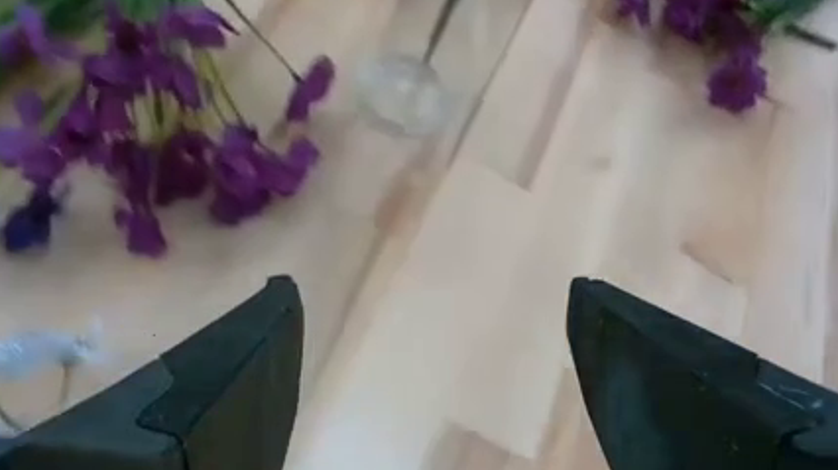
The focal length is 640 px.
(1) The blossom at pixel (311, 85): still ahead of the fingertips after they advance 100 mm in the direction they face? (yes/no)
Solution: Yes
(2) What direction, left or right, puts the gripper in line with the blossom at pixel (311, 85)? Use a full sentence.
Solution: Relative to the gripper, the blossom at pixel (311, 85) is on the left.
